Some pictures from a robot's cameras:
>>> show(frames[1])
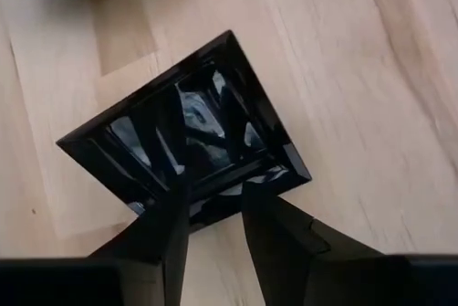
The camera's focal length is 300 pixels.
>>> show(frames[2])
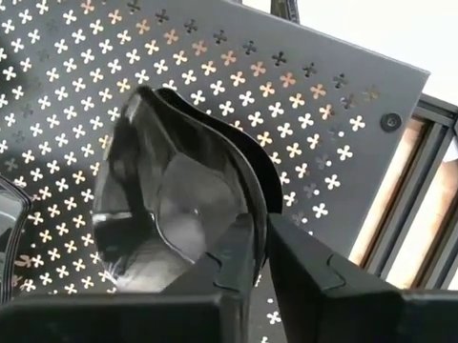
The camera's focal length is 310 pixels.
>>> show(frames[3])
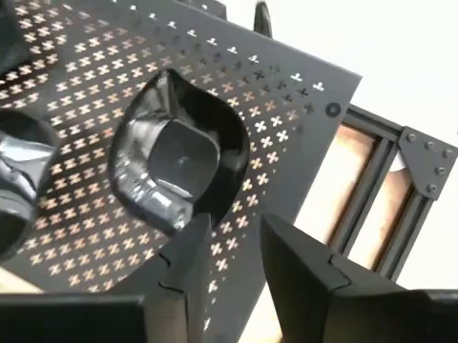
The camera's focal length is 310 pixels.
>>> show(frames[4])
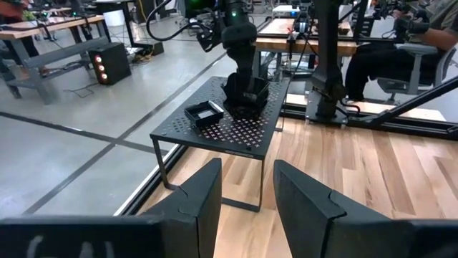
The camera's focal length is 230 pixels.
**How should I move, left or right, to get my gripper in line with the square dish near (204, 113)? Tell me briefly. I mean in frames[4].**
Left, that's it.

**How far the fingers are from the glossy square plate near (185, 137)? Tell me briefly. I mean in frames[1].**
I'd put it at 2.6 centimetres.

